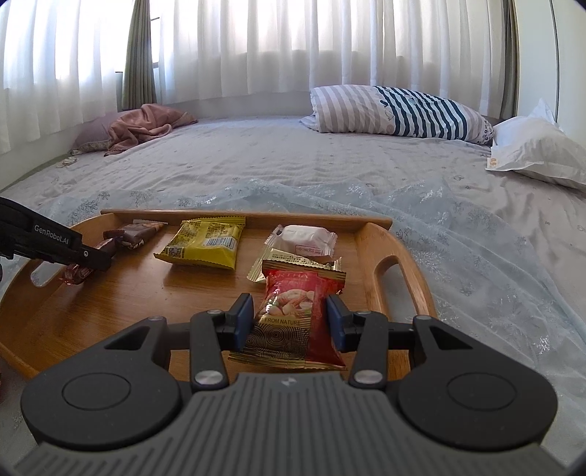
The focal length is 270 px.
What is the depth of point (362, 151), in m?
0.74
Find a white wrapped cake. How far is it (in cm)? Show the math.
Location: (304, 236)
Opposite edges: (270, 238), (335, 243)
Apparent size = sqrt((335 - 270)**2 + (243 - 238)**2) = 65 px
Real size ~ 6.3 cm
Depth = focal length * real size / apparent size = 270 * 6.3 / 65 = 26.2 cm
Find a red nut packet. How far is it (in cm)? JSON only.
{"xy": [293, 304], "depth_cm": 13.4}
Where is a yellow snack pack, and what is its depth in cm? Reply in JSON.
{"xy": [205, 242], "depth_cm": 25.4}
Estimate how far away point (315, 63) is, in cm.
131.6
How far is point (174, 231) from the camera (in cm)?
29.6
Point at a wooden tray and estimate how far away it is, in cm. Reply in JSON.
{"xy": [381, 234], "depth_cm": 25.3}
